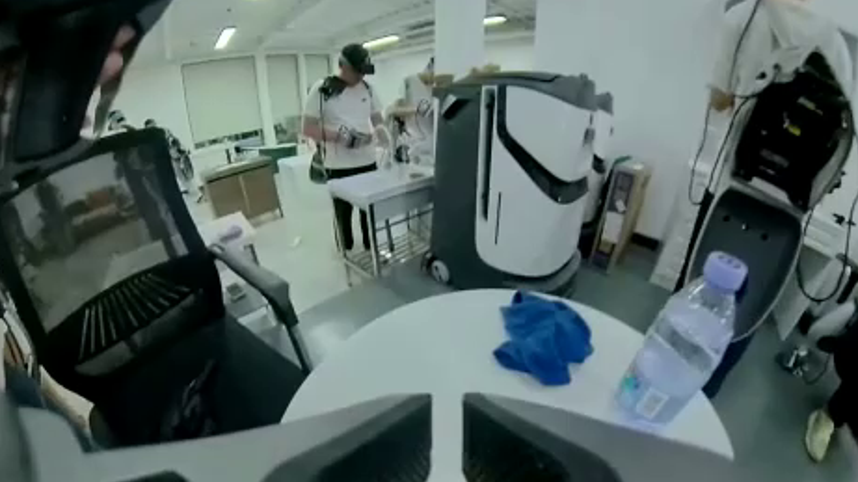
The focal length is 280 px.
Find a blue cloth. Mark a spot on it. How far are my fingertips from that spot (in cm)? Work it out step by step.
Where the fingertips would meet: pixel (429, 387), depth ≈ 10.7 cm
Blue cloth: pixel (546, 339), depth ≈ 30.0 cm
Ahead = object depth − fingertip depth = 30.0 − 10.7 = 19.3 cm
Right of the fingertips ≈ 11.9 cm
Down from the fingertips ≈ 4.2 cm
Total distance = √(ahead² + right² + down²) = √(19.3² + 11.9² + 4.2²) = 23.1 cm
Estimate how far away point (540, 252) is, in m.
1.16
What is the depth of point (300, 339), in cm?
50.4
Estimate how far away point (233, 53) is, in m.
3.85
